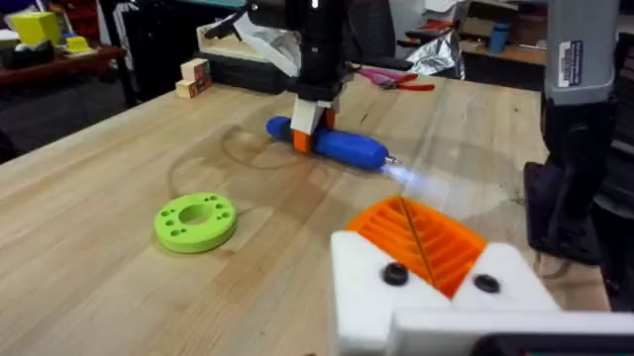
Let me know the depth of point x=98, y=28. I need it in m. Return JSON.
=> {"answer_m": 3.403}
Let me know the depth of point x=261, y=182. I need it in m. Return JSON.
=> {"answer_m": 0.501}
Let me know the depth of point x=465, y=187. I need it in m. Return JSON.
=> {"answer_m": 0.508}
Let me know the depth of point x=388, y=194. I need it in m. Return JSON.
=> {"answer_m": 0.489}
Let me know the depth of point x=496, y=190. I need it in m. Return JSON.
=> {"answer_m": 0.503}
Let me know the depth of point x=63, y=170. I need it in m. Return JSON.
=> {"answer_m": 0.511}
